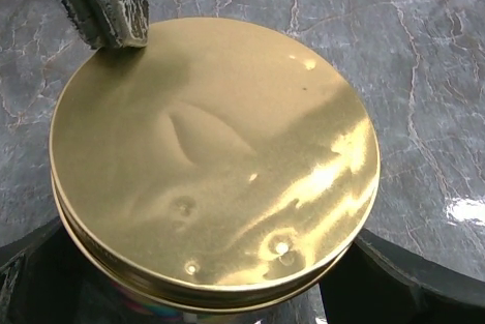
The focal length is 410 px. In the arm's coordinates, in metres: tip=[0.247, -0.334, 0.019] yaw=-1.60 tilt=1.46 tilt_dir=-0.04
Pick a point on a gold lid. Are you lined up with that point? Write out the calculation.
Gold lid: at (215, 157)
Going straight down, the gripper lands at: (202, 214)
Error right in the image ≈ -0.002 m
Error up in the image ≈ -0.014 m (measured parallel to the ground, though from here the point appears above the landing spot)
Image right, in the arm's axes = (cos(yaw), sin(yaw)) = (cos(-1.60), sin(-1.60)) = (-0.029, -1.000)
Image up, in the arm's axes = (-sin(yaw), cos(yaw)) = (1.000, -0.029)
Move = error right × image right + error up × image up = -0.002 × (-0.029, -1.000) + (-0.014) × (1.000, -0.029) = (-0.014, 0.002) m
Target = tip + move = (0.247, -0.334) + (-0.014, 0.002) = (0.233, -0.332) m
Length of the move = √((-0.014)² + 0.002²) = 0.014 m
Lined up (within 0.02 m)? 0.014 < 0.02, so yes
